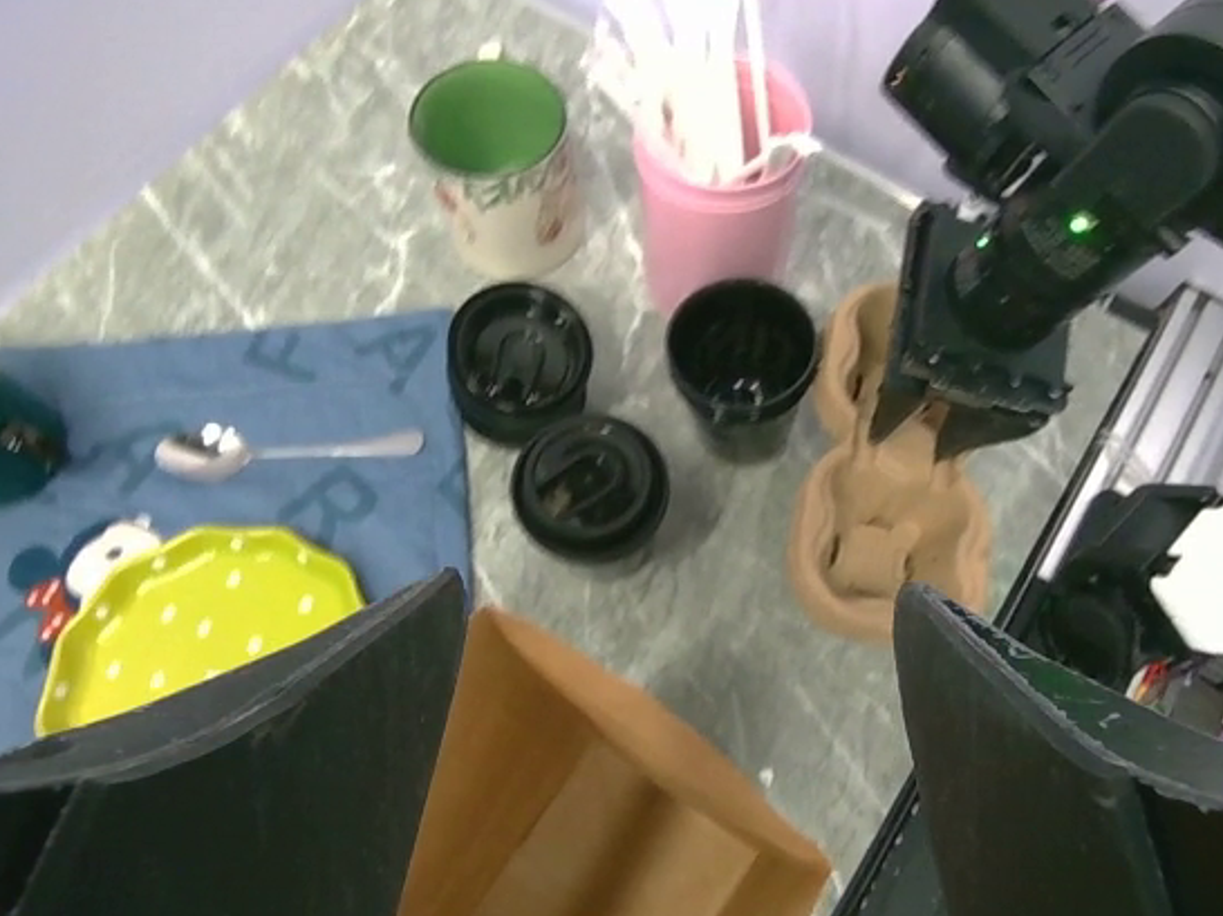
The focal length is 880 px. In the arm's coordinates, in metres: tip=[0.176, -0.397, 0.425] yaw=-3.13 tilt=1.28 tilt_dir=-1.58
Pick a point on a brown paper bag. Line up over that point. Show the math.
Brown paper bag: at (603, 881)
Spot straight below the gripper: (663, 792)
Offset right in the image ≈ -0.034 m
Offset up in the image ≈ -0.050 m
Image right, in the arm's axes = (cos(yaw), sin(yaw)) = (cos(-3.13), sin(-3.13)) = (-1.000, -0.012)
Image up, in the arm's axes = (-sin(yaw), cos(yaw)) = (0.012, -1.000)
Move = offset right × image right + offset up × image up = -0.034 × (-1.000, -0.012) + (-0.050) × (0.012, -1.000) = (0.033, 0.050) m
New position = tip + move = (0.176, -0.397) + (0.033, 0.050) = (0.209, -0.347) m
Distance to move = √(0.033² + 0.050²) = 0.060 m
Lined up before moving (within 0.02 m)? 0.060 ≥ 0.02, so no
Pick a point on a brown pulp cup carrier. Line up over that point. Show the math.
Brown pulp cup carrier: at (890, 518)
Spot straight below the gripper: (663, 792)
Offset right in the image ≈ 0.125 m
Offset up in the image ≈ 0.147 m
Image right, in the arm's axes = (cos(yaw), sin(yaw)) = (cos(-3.13), sin(-3.13)) = (-1.000, -0.012)
Image up, in the arm's axes = (-sin(yaw), cos(yaw)) = (0.012, -1.000)
Move = offset right × image right + offset up × image up = 0.125 × (-1.000, -0.012) + 0.147 × (0.012, -1.000) = (-0.123, -0.148) m
New position = tip + move = (0.176, -0.397) + (-0.123, -0.148) = (0.053, -0.545) m
Distance to move = √((-0.123)² + (-0.148)²) = 0.192 m
Lined up before moving (within 0.02 m)? 0.192 ≥ 0.02, so no
